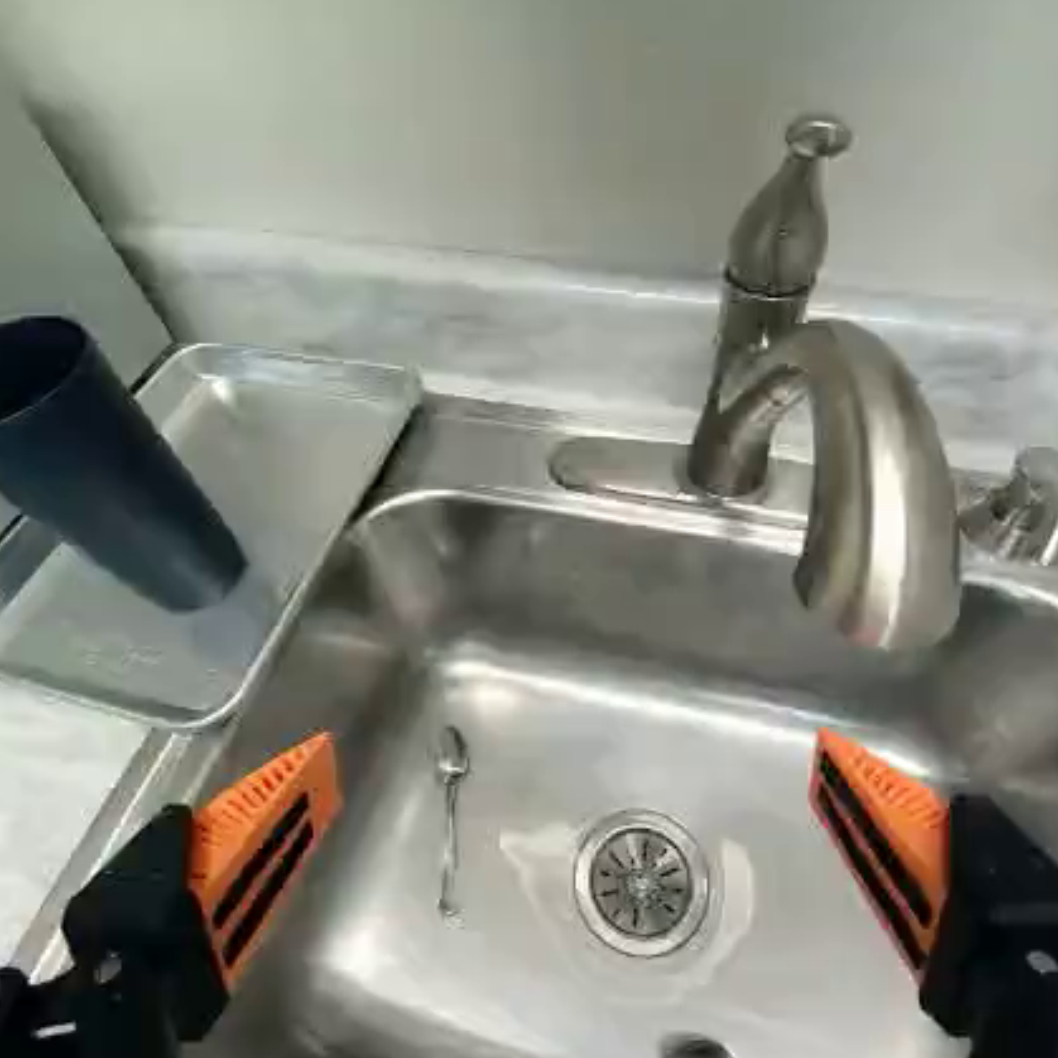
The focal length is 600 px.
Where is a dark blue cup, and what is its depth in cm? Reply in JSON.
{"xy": [107, 470], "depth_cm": 31.3}
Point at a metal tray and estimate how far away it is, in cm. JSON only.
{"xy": [66, 670], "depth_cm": 39.1}
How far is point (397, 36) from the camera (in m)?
0.356
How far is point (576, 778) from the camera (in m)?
0.554
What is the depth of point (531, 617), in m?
0.556
